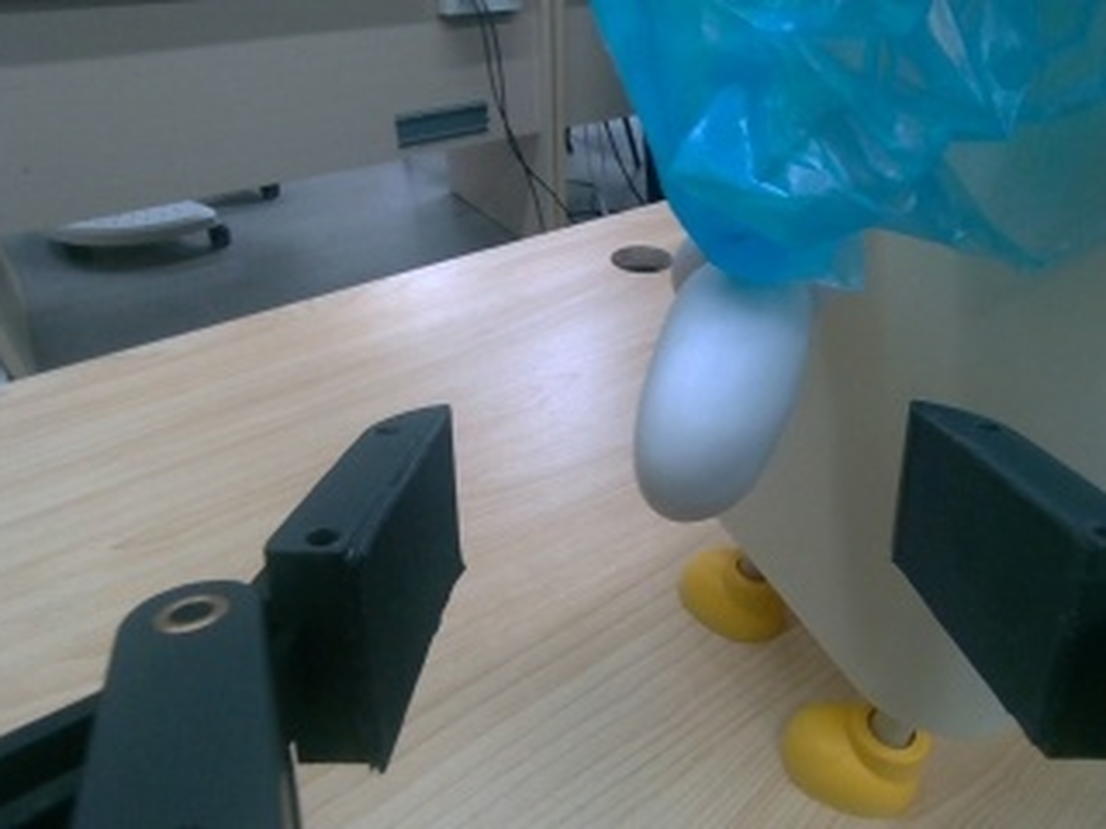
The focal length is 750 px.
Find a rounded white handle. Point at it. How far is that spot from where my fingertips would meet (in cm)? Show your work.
Where the fingertips would meet: at (671, 457), depth ≈ 11.2 cm
Rounded white handle: at (717, 405), depth ≈ 11.1 cm
Forward = object depth - fingertip depth = 11.1 - 11.2 = -0.1 cm
Right of the fingertips ≈ 0.7 cm
Down from the fingertips ≈ -0.8 cm
Straight-line distance = sqrt(forward^2 + right^2 + down^2) = sqrt((-0.1)^2 + 0.7^2 + (-0.8)^2) = 1.1 cm
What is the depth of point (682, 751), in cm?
26.7
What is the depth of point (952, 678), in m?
0.179
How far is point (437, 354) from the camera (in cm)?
47.3
